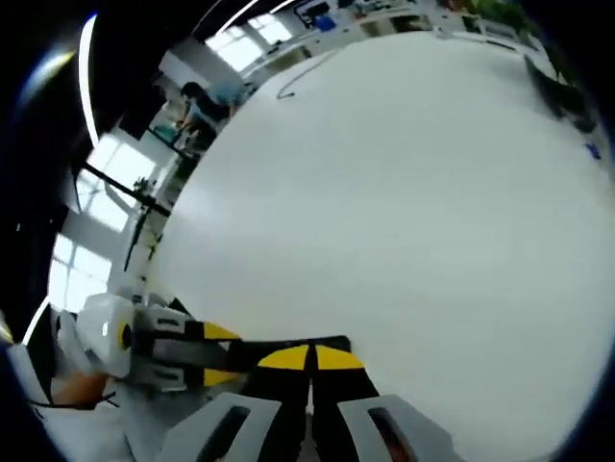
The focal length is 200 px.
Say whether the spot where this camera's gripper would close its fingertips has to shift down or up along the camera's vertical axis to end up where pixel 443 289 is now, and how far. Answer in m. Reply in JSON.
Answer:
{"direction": "up", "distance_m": 0.022}

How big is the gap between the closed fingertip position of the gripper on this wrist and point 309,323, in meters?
0.063

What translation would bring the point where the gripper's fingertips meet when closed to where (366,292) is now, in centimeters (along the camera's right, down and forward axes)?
(3.8, -1.6, 4.3)

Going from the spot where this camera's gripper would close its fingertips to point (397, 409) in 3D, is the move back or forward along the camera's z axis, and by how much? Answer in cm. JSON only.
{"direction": "back", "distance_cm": 8.0}

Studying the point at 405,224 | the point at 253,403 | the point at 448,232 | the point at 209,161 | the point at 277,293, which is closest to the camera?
the point at 253,403

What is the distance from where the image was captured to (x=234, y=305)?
9.99 inches

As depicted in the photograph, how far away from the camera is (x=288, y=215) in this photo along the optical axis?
26.5 centimetres

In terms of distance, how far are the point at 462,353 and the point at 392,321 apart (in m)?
0.067

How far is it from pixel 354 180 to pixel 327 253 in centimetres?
9.5

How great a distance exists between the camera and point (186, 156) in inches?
73.34

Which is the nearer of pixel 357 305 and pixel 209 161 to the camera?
pixel 357 305

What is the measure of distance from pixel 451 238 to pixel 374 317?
0.315 feet

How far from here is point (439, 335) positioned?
122mm

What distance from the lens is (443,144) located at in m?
0.178

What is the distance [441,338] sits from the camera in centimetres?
12.0

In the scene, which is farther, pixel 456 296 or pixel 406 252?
pixel 406 252

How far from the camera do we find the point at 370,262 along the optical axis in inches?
7.08

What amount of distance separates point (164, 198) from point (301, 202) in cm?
245.4

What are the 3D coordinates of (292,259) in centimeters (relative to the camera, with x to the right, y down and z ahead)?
(-2.0, 1.4, 23.1)

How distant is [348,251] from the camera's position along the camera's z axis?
0.647 feet

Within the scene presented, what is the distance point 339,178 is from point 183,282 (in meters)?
0.376

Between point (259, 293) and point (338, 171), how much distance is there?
18.2 centimetres

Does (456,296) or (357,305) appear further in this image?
(357,305)

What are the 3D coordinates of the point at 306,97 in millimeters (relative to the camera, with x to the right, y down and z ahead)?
(-10, -390, 425)

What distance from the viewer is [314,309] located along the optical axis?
0.627 ft

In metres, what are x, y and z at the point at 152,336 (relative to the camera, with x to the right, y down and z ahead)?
(-0.170, 0.096, 0.155)

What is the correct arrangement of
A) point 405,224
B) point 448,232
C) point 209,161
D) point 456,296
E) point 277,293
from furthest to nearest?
1. point 209,161
2. point 277,293
3. point 405,224
4. point 448,232
5. point 456,296
